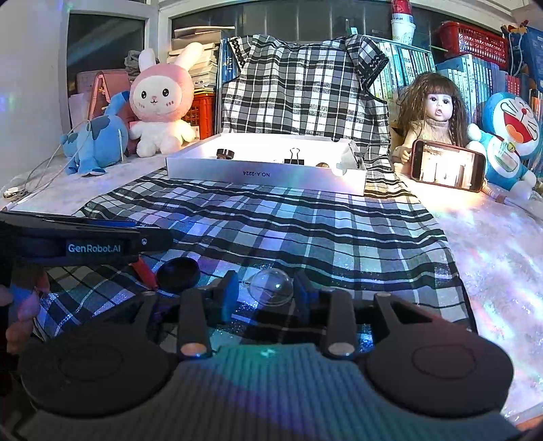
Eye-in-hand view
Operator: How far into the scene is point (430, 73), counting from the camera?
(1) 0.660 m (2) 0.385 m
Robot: (2) 0.385 m
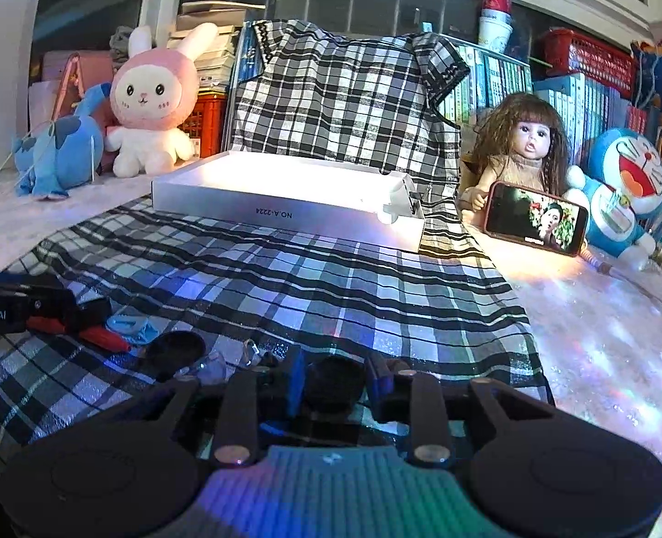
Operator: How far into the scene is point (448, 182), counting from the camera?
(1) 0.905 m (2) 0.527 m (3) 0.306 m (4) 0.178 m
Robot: (2) 0.527 m
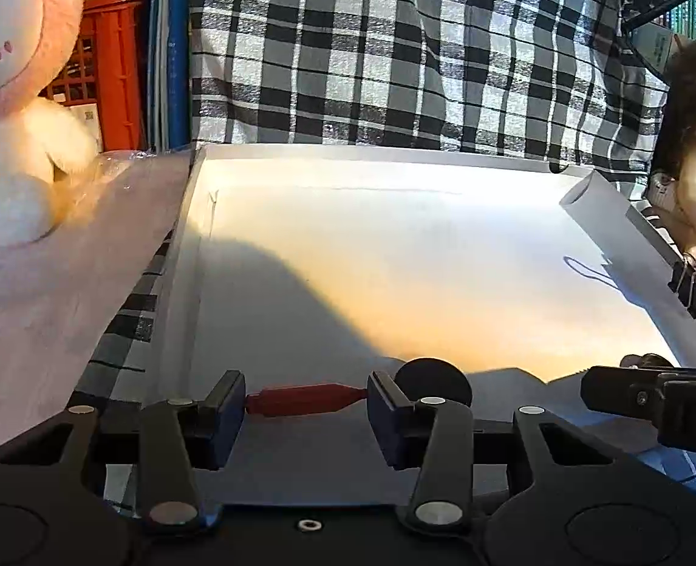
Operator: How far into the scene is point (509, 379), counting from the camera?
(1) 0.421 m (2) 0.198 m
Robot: (2) 0.198 m
